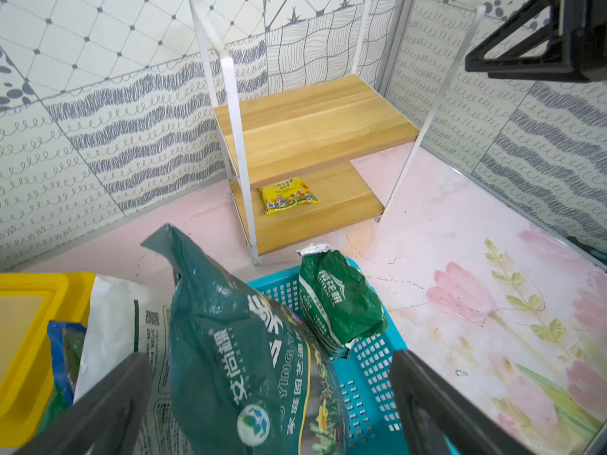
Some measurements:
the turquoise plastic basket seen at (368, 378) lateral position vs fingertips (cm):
14.6 right
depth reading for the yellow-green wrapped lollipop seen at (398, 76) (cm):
Not in the image.
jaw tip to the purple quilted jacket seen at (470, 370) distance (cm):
Purple quilted jacket not visible.
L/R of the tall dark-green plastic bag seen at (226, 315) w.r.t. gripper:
left
